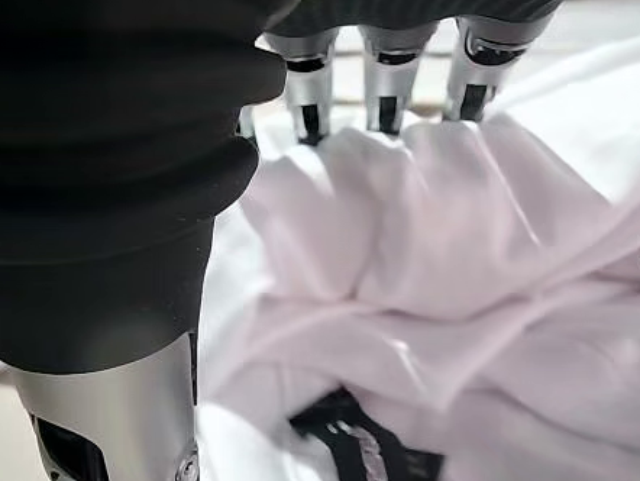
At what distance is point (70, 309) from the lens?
0.052m

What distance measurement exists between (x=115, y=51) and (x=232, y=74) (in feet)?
0.049

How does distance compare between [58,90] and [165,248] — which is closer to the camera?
[58,90]

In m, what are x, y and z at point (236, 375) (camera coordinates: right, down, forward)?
(-0.026, 0.042, 0.137)

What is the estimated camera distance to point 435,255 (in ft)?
0.430

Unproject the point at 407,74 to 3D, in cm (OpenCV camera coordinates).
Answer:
(2.5, -4.8, 13.8)

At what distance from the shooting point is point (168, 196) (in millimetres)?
50

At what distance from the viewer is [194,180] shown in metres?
0.053

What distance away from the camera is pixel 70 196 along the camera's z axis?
0.044 meters

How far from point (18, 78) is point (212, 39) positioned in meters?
0.019

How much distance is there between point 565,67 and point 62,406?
18.0 centimetres

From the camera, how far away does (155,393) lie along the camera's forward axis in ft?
0.210

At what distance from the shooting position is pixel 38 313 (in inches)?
1.99

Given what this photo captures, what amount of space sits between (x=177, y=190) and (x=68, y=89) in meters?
0.017

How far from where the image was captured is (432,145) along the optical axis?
0.142 metres

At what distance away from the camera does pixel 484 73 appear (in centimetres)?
13.6

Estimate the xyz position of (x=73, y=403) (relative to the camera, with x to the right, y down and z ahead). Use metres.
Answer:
(-0.034, 0.023, 0.061)

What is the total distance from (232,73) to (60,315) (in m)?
0.034
